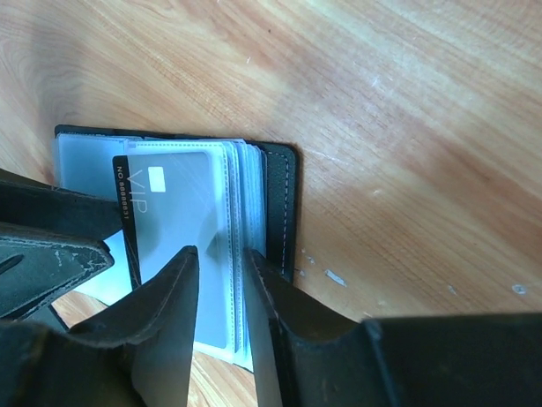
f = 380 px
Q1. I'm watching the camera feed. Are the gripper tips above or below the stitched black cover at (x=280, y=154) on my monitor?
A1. The gripper tips appear below the stitched black cover at (x=280, y=154) in the photo.

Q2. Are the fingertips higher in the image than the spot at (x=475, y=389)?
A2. Yes.

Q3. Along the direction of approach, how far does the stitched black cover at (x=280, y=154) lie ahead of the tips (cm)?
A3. Estimated 1.9cm.

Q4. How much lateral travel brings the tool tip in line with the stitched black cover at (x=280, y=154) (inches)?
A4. Probably 1.0in right.

